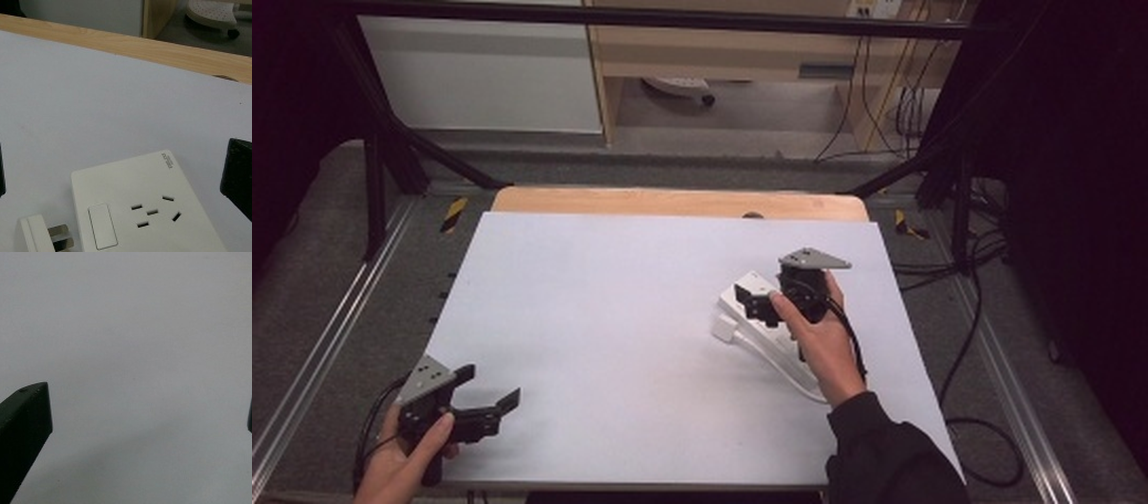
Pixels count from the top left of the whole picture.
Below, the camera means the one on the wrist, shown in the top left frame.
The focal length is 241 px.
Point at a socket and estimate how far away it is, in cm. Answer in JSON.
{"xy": [145, 216], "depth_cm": 16.3}
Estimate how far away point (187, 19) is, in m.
1.734
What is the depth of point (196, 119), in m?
0.250
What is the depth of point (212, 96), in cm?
27.2
